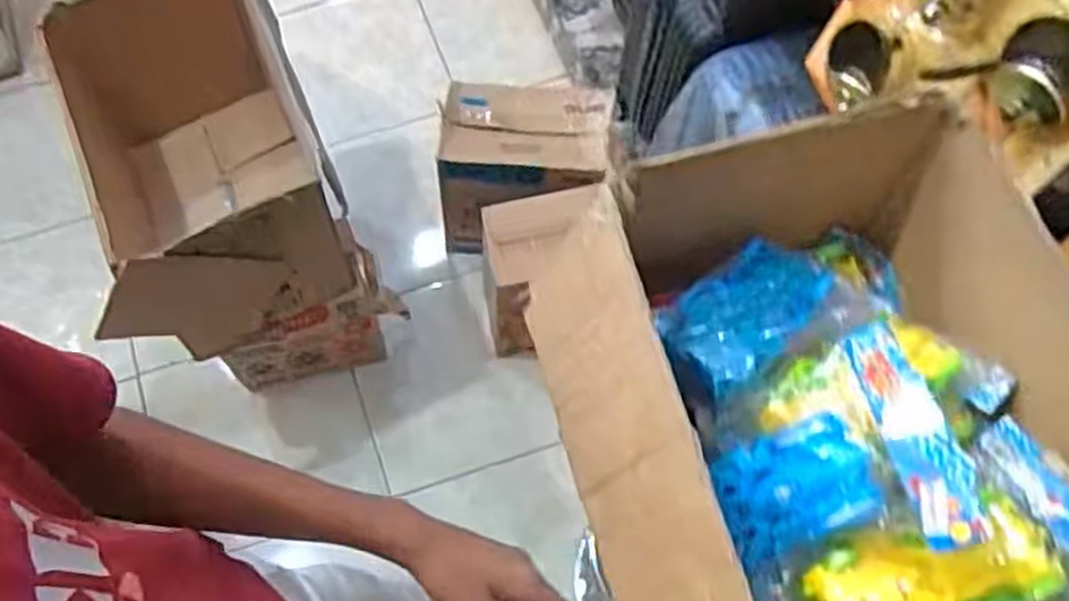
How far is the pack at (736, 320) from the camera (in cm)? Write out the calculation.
Edges: (672, 372), (821, 260)
True size ≈ 16.3 cm
Size in the image = √((821 − 672)² + (372 − 260)²) = 186 px
Focal length ≈ 830 px
Depth = focal length × true size ÷ size in the image = 830 × 16.3 ÷ 186 = 72.7 cm
